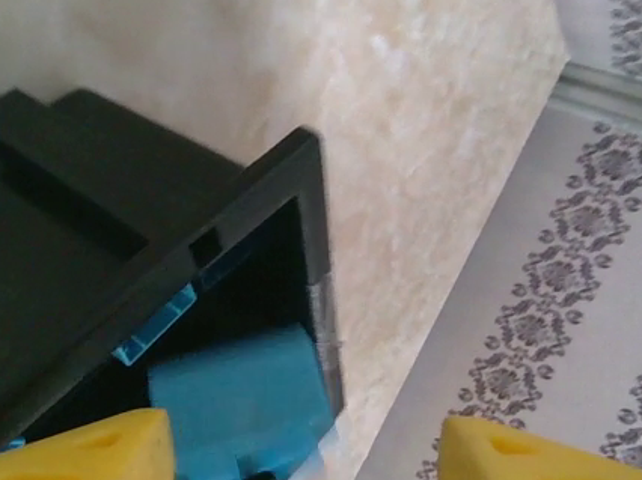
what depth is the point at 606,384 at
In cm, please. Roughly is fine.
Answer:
55 centimeters, roughly.
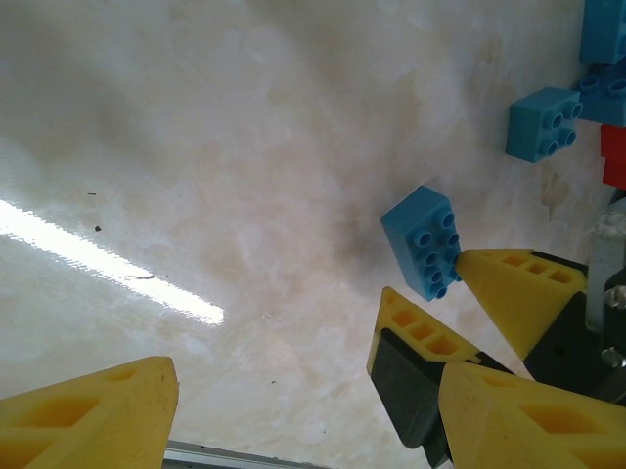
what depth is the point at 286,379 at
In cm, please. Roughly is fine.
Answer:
23 centimeters, roughly.
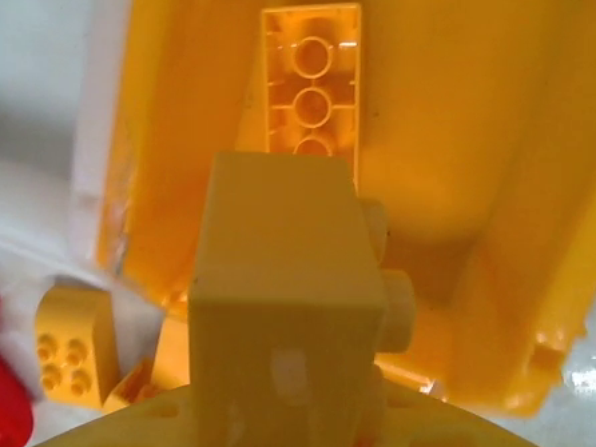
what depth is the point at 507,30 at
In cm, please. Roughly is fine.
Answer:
18 centimeters, roughly.
